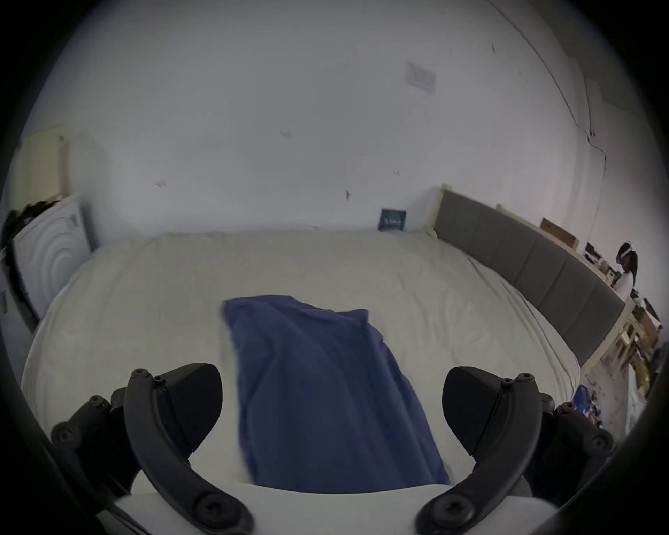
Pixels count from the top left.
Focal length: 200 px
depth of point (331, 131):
788 mm
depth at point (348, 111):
750 mm
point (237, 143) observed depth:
701 mm
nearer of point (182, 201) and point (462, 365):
point (462, 365)
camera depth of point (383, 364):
356 mm
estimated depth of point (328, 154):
846 mm
